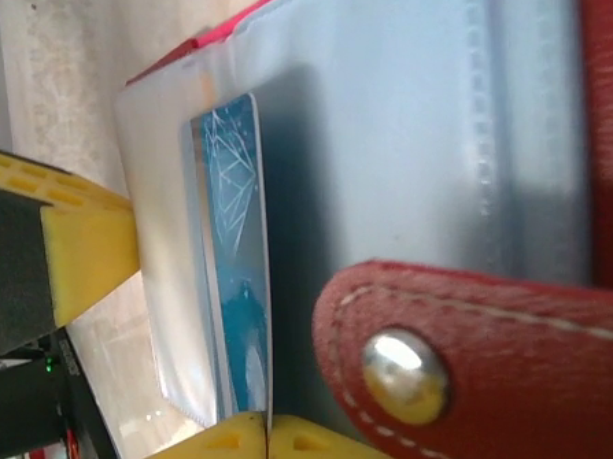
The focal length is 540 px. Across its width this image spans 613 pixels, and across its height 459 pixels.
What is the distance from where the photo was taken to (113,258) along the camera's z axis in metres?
0.154

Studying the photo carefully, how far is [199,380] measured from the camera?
139mm

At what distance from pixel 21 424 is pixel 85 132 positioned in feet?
0.715

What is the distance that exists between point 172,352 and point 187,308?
0.077 feet

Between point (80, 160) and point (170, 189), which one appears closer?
point (170, 189)

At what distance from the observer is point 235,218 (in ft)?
0.366

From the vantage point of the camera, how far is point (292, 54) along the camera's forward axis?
0.094m

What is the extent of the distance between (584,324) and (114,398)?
271 mm

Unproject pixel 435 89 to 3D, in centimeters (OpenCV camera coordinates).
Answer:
(1.7, -1.9, 7.4)

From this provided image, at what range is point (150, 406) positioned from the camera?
0.715 feet

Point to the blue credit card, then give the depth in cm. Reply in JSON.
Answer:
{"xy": [240, 261], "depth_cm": 11.1}

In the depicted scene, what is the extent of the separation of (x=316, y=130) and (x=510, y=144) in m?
0.037

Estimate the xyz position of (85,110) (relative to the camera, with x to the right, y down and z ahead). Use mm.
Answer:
(-101, -55, 241)

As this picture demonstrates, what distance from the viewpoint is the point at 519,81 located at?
0.065 m

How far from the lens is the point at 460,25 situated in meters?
0.069

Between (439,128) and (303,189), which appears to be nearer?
(439,128)

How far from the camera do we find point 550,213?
0.216ft

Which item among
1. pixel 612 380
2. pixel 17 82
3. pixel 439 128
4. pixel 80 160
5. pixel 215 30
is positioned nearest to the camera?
pixel 612 380
